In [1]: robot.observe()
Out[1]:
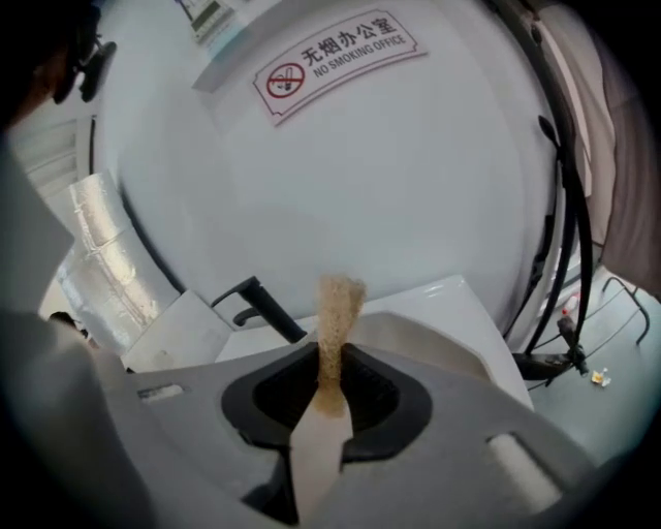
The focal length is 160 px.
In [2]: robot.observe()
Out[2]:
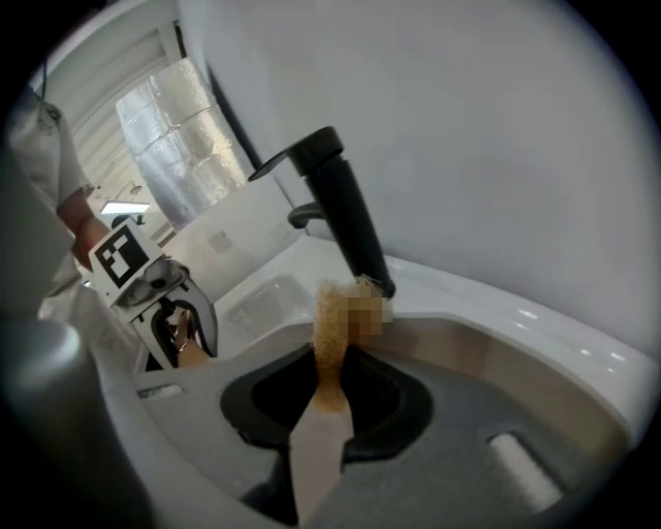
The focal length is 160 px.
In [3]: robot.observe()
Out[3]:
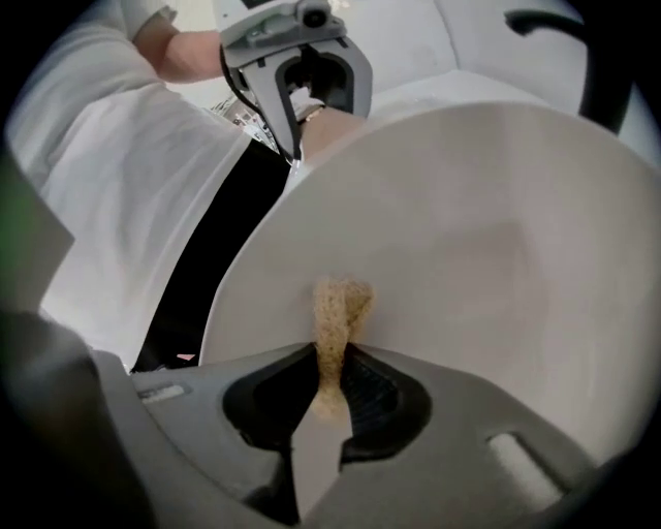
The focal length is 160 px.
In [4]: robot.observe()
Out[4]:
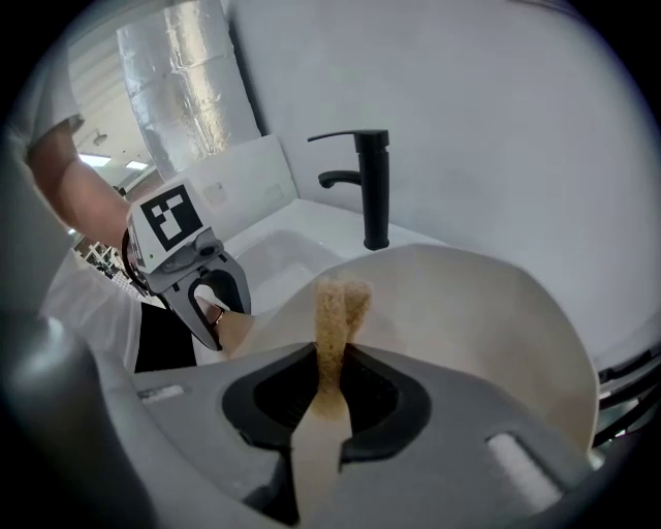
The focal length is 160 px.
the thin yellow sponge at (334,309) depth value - 4.0 inches
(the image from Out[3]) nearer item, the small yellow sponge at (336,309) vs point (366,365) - Point (366,365)
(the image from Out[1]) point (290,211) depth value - 10.3 inches
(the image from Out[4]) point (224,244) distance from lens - 16.7 inches
